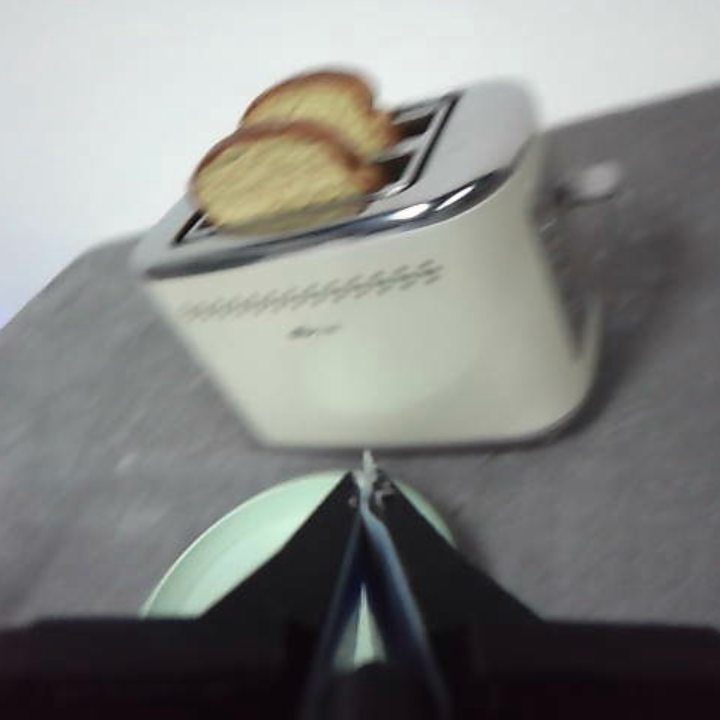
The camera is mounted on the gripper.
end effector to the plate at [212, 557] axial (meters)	0.232
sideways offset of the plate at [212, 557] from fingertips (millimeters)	left: 95
